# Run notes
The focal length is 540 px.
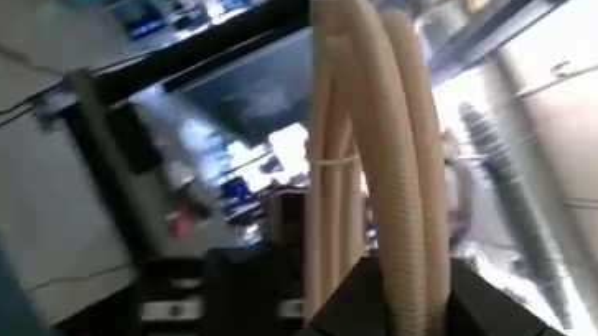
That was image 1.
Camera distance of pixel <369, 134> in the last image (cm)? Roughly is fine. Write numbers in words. nine centimetres
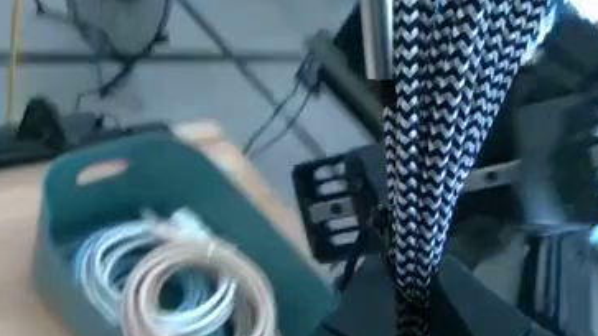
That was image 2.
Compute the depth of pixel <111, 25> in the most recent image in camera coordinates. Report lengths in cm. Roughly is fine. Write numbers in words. two hundred twenty-three centimetres
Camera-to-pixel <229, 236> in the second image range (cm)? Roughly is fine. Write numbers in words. fifty-nine centimetres
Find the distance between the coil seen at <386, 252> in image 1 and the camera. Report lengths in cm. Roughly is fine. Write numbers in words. eight centimetres
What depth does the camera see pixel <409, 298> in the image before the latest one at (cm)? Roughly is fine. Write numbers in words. eight centimetres
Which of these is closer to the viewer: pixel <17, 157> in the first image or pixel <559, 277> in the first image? pixel <17, 157> in the first image
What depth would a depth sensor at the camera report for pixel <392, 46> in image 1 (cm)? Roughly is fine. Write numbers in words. nine centimetres
